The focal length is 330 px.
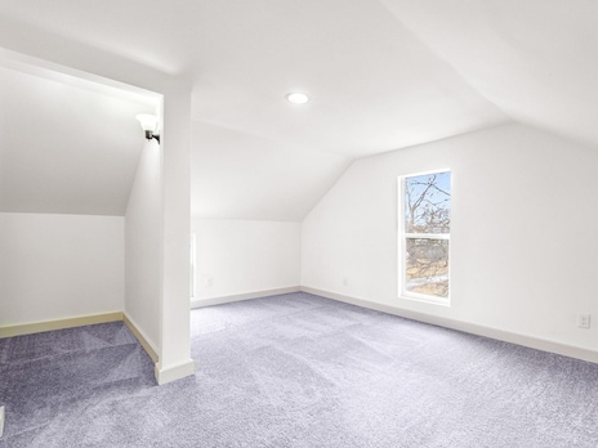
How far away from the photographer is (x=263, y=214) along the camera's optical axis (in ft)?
16.6

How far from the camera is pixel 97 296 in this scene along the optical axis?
3.95m

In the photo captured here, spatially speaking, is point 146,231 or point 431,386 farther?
point 146,231

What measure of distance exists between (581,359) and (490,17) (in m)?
2.74

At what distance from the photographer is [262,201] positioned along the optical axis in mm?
4757

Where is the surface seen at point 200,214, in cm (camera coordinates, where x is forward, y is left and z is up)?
(461, 127, 12)

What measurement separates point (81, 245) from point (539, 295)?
4647 millimetres

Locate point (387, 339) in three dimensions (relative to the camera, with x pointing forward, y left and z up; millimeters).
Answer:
(3110, -875, -1127)

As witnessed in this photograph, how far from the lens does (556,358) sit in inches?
96.8

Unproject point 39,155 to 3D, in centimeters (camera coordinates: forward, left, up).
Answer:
(317, 219, 58)

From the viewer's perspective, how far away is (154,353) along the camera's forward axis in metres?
2.78

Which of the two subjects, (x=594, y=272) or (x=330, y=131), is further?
(x=330, y=131)

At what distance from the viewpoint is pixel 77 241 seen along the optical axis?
3895 millimetres

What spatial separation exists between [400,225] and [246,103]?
89.7 inches

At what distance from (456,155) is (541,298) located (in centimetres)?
162

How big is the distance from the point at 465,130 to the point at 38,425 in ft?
12.8

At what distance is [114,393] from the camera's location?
2.27m

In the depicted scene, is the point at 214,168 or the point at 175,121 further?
the point at 214,168

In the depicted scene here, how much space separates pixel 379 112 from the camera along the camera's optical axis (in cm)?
285

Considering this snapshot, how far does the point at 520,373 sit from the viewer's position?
2234 millimetres

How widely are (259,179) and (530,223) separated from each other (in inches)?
121

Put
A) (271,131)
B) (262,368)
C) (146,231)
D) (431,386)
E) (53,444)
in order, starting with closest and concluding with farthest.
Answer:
(53,444)
(431,386)
(262,368)
(146,231)
(271,131)

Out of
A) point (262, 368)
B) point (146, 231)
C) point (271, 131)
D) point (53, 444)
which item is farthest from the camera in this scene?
point (271, 131)
